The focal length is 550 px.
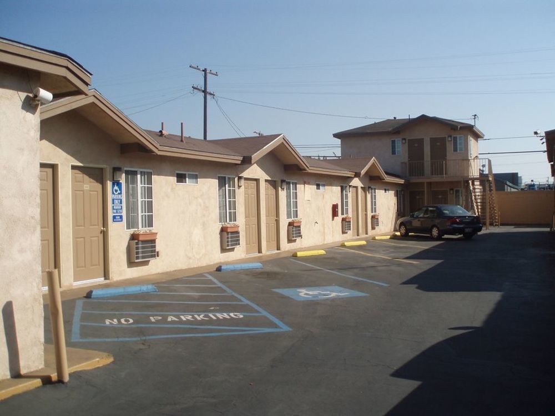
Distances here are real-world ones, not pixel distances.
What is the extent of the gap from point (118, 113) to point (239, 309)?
492 centimetres

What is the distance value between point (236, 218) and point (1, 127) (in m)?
11.3

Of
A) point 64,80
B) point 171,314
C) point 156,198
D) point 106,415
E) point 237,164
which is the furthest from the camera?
point 237,164

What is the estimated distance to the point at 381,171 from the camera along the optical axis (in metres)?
27.9

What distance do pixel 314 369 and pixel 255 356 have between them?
2.89 ft

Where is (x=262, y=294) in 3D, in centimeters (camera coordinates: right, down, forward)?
(-31, 177, 1123)

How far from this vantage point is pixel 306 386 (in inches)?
227

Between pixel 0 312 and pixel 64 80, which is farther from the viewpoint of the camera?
pixel 64 80

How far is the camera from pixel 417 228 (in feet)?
85.8

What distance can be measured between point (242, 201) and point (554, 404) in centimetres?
1276

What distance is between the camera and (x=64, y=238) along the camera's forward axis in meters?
11.0

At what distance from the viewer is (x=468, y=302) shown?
10305mm

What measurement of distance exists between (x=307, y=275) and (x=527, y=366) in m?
7.85

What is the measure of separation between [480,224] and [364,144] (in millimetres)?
13391

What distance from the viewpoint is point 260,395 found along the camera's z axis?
553 cm

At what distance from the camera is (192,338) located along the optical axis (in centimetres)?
775

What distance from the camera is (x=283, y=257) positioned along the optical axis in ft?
58.0

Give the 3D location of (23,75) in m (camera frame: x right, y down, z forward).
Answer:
(-2.80, -1.46, 6.07)

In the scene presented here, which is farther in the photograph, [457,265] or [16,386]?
[457,265]

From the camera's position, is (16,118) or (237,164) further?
(237,164)

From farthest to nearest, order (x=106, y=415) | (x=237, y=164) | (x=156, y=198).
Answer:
(x=237, y=164) → (x=156, y=198) → (x=106, y=415)

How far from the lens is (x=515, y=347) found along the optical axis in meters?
7.14

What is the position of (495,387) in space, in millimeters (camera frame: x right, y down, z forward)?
(2234, 1842, 5645)
